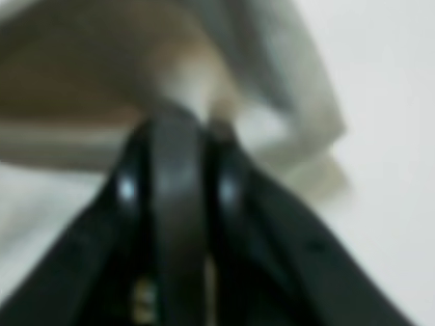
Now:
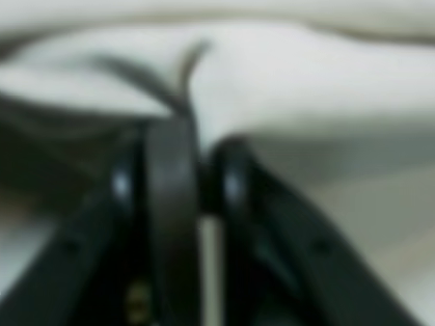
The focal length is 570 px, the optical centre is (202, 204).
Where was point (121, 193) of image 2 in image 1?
on the gripper
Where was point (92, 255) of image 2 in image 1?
on the gripper
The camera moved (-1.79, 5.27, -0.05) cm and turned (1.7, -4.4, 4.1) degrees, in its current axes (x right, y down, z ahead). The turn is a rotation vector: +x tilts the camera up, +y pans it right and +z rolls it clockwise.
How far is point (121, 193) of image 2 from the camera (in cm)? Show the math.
Match in image 1: it moves with the camera, so can't triangulate
Estimated depth ≈ 9.6 cm
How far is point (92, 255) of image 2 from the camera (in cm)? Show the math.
Match in image 1: it moves with the camera, so can't triangulate
Estimated depth ≈ 8.2 cm
